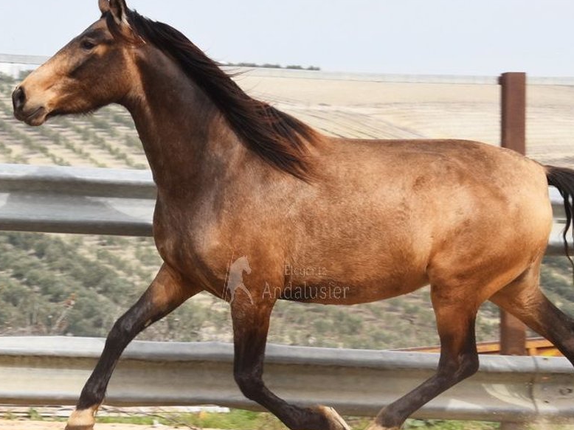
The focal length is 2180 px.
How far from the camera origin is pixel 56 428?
1112 centimetres

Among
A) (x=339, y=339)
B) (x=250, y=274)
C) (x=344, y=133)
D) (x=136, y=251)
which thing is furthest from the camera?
(x=136, y=251)

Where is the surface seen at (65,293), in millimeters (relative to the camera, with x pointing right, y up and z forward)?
(-1751, -624, 17194)

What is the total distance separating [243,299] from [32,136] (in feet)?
36.0

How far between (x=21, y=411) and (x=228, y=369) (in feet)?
6.12

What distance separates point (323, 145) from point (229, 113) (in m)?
0.47

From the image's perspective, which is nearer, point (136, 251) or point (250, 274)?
point (250, 274)

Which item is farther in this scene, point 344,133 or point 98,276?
point 98,276

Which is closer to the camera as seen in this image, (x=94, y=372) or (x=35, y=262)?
(x=94, y=372)

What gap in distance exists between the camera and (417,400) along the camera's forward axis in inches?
397

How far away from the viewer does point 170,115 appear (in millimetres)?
10219

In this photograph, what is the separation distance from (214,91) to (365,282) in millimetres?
1161

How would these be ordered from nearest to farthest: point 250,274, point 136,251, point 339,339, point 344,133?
1. point 250,274
2. point 344,133
3. point 339,339
4. point 136,251

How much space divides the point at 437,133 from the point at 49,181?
6887 millimetres

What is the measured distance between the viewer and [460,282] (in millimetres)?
10052

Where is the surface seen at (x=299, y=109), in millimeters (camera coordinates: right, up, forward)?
(71, 614, 12670)

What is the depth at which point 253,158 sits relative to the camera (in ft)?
33.2

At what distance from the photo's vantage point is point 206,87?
1033 cm

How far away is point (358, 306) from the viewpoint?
19639 mm

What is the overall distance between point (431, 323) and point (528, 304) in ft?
25.6

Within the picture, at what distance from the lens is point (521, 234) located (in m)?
10.1

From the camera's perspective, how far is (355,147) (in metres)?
10.4

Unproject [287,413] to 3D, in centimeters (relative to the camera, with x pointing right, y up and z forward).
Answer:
(0, -91, 998)
